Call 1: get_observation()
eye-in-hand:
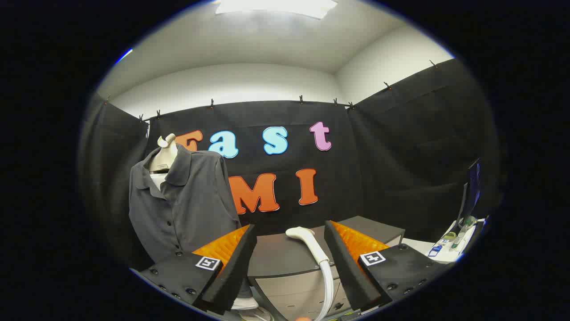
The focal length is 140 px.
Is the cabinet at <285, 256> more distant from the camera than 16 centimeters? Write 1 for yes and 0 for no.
1
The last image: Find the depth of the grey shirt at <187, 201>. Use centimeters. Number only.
34.6
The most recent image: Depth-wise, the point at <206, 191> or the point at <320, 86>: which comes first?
point at <206, 191>
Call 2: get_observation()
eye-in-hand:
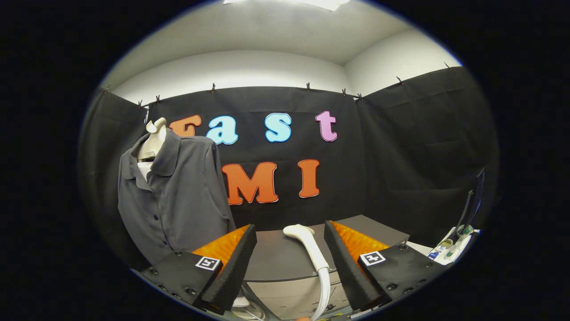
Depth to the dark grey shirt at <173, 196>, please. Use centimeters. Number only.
28.5
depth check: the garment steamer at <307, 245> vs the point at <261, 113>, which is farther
point at <261, 113>
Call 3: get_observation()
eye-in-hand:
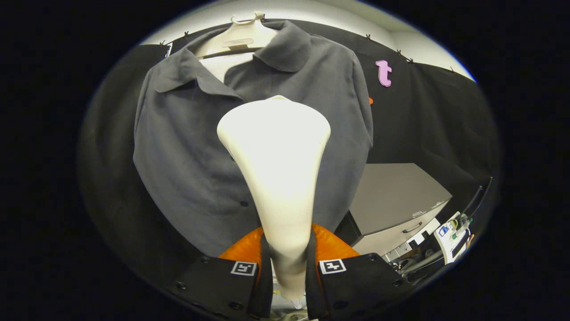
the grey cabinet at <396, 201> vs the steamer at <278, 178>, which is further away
grey cabinet
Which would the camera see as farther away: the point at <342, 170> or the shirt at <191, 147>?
point at <342, 170>
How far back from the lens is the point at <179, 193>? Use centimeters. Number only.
20.7
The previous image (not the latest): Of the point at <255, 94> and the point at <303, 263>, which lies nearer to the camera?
point at <303, 263>
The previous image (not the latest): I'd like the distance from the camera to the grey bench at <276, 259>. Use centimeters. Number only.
34.2
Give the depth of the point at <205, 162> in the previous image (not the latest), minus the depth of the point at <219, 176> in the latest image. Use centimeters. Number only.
12.1
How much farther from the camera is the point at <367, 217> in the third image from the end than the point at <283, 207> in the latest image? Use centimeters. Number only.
115.4
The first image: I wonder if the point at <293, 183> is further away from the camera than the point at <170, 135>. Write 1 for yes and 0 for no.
1
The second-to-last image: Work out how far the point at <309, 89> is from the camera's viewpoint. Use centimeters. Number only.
120.6
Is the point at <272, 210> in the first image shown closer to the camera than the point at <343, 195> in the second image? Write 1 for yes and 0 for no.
1
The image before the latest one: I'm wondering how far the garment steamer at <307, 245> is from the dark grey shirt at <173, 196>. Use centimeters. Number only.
42.0
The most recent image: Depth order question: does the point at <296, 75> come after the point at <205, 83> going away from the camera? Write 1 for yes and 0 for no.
1
